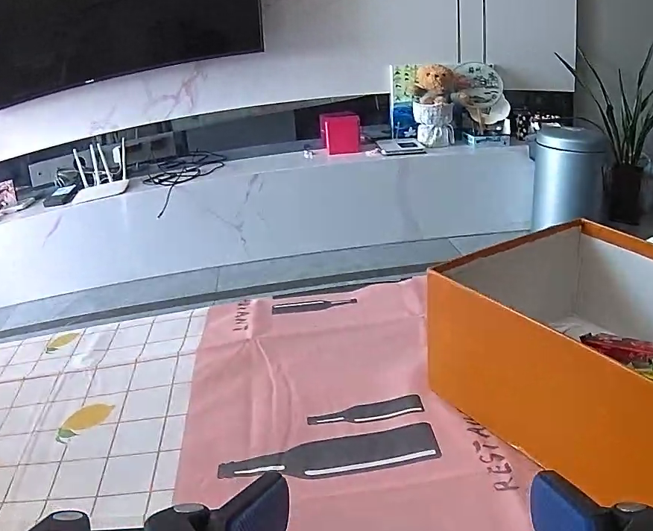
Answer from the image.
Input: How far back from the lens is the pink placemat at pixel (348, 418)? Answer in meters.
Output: 0.457 m
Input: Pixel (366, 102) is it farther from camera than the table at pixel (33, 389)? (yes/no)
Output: yes
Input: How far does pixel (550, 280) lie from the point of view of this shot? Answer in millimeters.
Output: 533 mm
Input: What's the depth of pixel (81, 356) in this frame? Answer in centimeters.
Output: 60.4 cm
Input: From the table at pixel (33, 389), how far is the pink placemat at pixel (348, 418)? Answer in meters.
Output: 0.359 m
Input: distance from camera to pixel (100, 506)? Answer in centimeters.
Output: 38.5 cm
